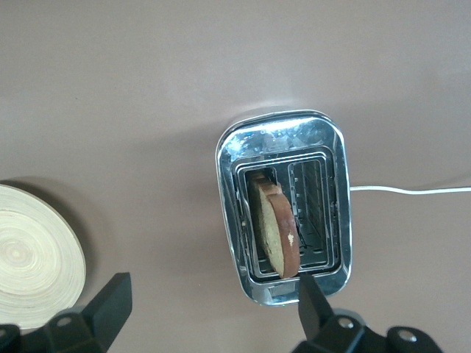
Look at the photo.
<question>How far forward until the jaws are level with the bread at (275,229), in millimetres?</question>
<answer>146</answer>
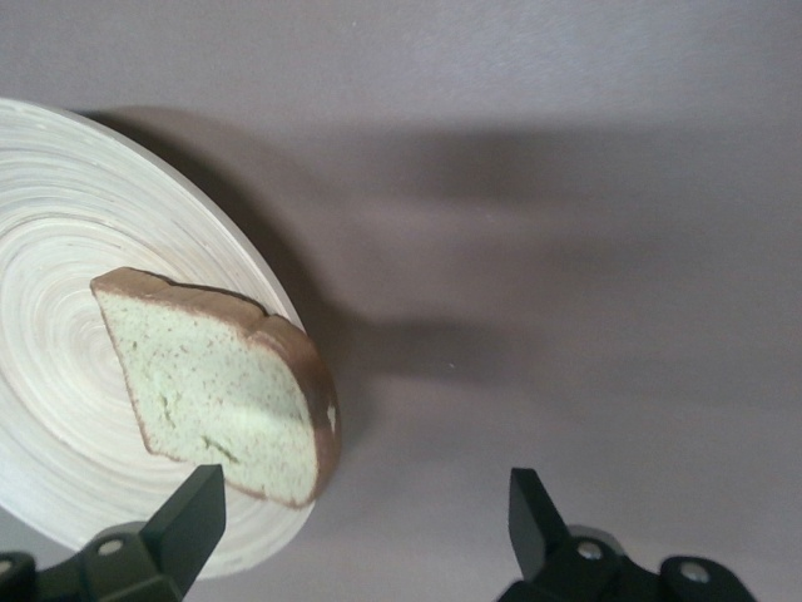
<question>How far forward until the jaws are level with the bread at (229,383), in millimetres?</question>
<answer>69</answer>
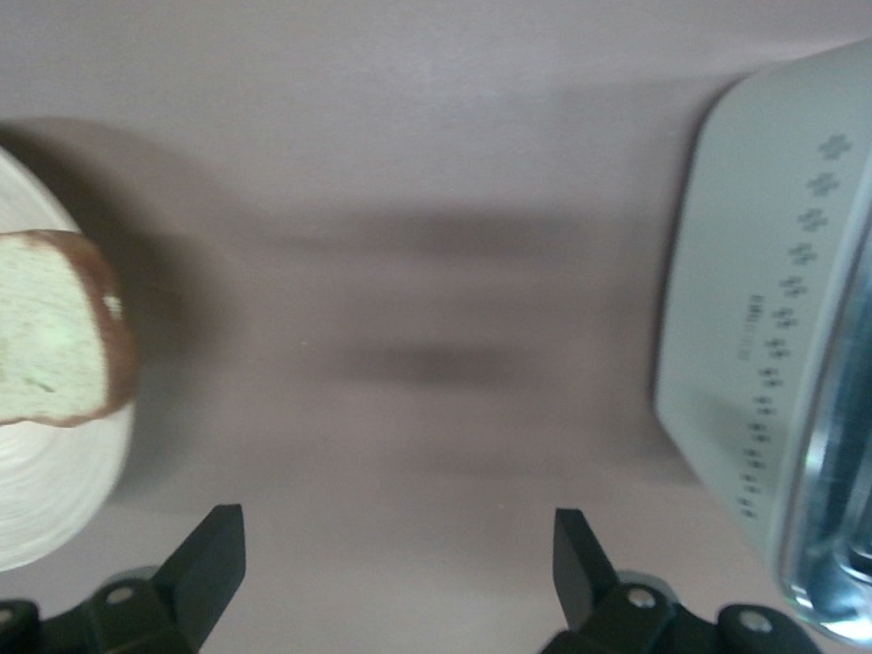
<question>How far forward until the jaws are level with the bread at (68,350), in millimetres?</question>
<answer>174</answer>
